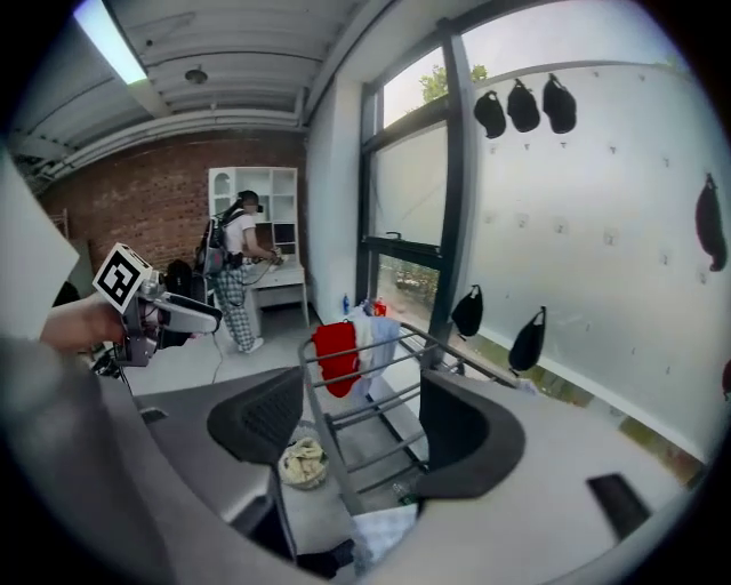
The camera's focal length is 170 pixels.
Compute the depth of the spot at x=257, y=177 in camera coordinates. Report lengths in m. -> About 1.58 metres
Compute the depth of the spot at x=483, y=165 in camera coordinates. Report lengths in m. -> About 0.58 metres
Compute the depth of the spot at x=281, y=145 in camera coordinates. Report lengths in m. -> About 1.74 metres
